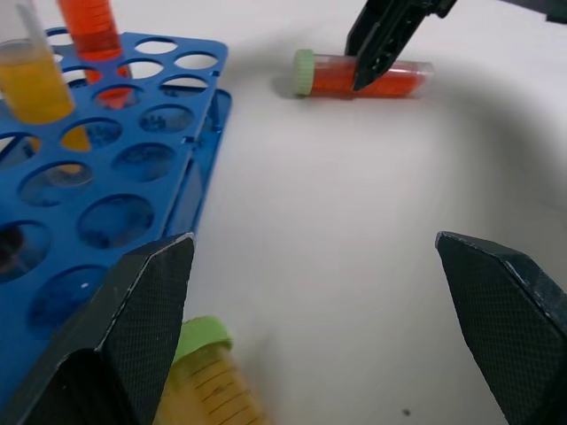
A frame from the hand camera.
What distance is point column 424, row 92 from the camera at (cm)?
About 30.0 cm.

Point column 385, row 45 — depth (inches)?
About 10.0 in.

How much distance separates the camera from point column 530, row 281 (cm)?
About 6.6 cm.

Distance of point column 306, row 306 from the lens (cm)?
About 16.4 cm.

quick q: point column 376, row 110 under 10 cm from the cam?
Nope.

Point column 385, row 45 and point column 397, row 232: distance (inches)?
About 5.6 in.

